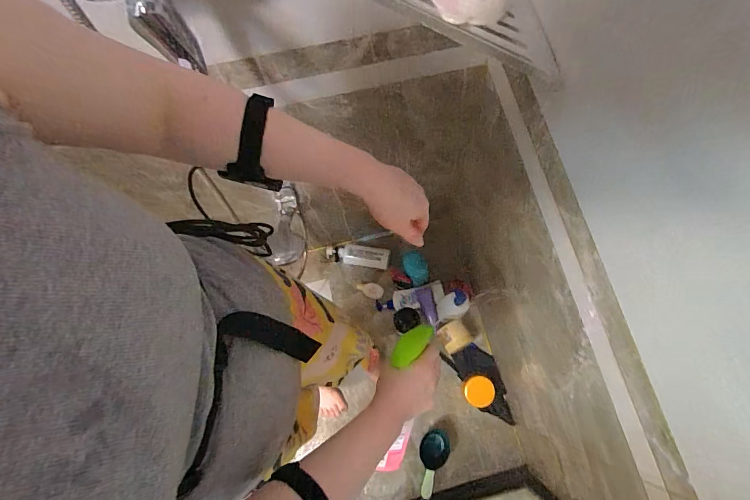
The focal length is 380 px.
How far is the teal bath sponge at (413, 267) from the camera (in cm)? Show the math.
Edges: (408, 250), (421, 285)
Actual size ~ 13.9 cm
Size in the image = sqrt((421 - 408)**2 + (285 - 250)**2) = 37 px
Distance from the camera = focal length * actual size / size in the image = 380 * 13.9 / 37 = 142.8 cm
